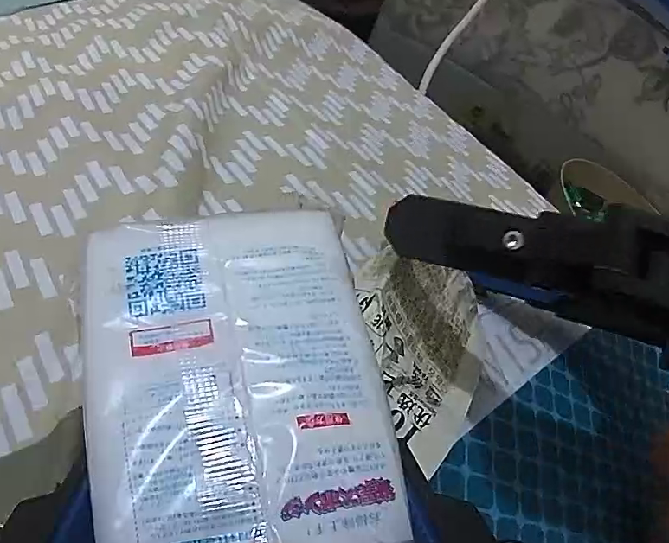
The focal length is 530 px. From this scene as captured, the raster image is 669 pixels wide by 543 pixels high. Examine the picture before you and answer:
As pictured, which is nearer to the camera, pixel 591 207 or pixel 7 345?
pixel 7 345

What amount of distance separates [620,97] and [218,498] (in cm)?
49.5

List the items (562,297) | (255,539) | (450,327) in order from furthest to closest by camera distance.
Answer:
(450,327) → (562,297) → (255,539)

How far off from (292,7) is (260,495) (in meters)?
0.366

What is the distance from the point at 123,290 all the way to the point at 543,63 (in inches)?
18.60

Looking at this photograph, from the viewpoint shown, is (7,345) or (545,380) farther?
(545,380)

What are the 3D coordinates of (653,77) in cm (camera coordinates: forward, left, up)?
(39.9, -29.7, 18.1)

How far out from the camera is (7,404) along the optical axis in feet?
0.367

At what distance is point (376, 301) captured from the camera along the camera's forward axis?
6.06 inches

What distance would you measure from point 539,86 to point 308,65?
0.270 m

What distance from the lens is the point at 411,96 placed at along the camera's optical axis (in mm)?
351

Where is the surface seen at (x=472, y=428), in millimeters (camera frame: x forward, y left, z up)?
(170, -48, -51)

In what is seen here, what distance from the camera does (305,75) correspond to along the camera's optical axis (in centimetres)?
30.4

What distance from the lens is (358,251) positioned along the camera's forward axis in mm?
208

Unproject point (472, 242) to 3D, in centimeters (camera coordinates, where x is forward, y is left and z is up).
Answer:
(14.0, -3.7, 0.8)

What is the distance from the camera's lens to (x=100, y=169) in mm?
182

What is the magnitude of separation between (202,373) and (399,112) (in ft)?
0.857

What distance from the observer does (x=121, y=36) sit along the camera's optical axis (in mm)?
255

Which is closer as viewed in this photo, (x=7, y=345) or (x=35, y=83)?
(x=7, y=345)

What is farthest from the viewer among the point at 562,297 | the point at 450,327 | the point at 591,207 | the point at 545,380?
the point at 591,207

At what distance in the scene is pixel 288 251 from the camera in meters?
0.123

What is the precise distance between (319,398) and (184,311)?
0.109ft

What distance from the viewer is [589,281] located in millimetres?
122
